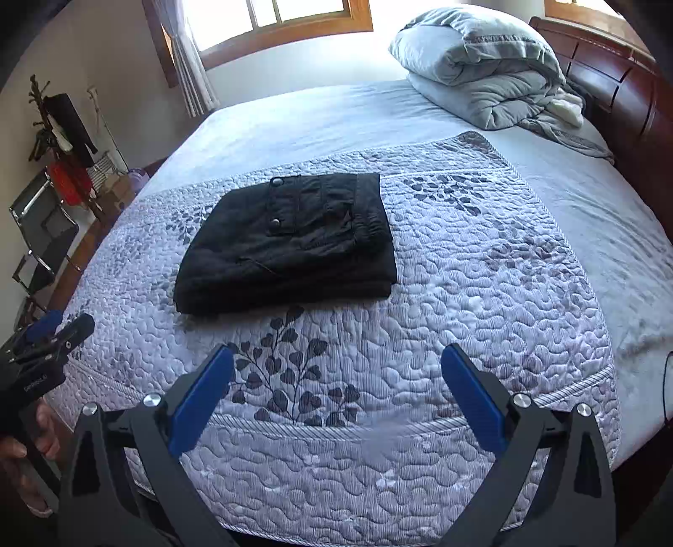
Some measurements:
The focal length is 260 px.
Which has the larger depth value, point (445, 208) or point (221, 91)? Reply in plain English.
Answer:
From the camera's viewpoint, the farther of point (445, 208) and point (221, 91) is point (221, 91).
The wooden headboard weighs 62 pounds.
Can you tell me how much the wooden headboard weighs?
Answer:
62 pounds.
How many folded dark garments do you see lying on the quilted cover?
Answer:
There is one folded dark garment on the quilted cover.
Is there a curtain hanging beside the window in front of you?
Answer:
Yes, a light-coloured curtain hangs beside the window.
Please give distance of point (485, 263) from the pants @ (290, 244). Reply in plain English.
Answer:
The vector from point (485, 263) to the pants @ (290, 244) has a length of 25.4 cm.
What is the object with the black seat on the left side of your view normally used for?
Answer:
It is a chair, which is normally used for sitting on.
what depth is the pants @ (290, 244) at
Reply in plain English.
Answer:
In this image, the depth of the pants @ (290, 244) is roughly 30.4 cm.
